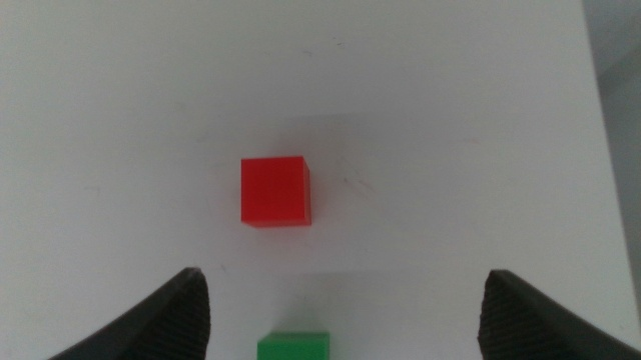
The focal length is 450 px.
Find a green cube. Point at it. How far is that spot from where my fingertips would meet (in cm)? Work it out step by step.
Where the fingertips would meet: pixel (346, 300), depth ≈ 11.9 cm
Green cube: pixel (281, 345), depth ≈ 33.1 cm
Forward = object depth - fingertip depth = 33.1 - 11.9 = 21.2 cm
Right of the fingertips ≈ -3.5 cm
Down from the fingertips ≈ 8.9 cm
Distance = sqrt(forward^2 + right^2 + down^2) = sqrt(21.2^2 + (-3.5)^2 + 8.9^2) = 23.3 cm
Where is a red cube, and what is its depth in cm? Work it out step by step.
Pixel: (274, 176)
Opposite edges: (241, 193), (308, 190)
Span in the image = sqrt((308 - 241)^2 + (193 - 190)^2) = 67 px
Physical span ≈ 5.1 cm
Distance = focal length * physical span / span in the image = 450 * 5.1 / 67 = 34.3 cm
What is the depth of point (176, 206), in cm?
40.8
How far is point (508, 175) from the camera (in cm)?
39.4
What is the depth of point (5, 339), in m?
0.39
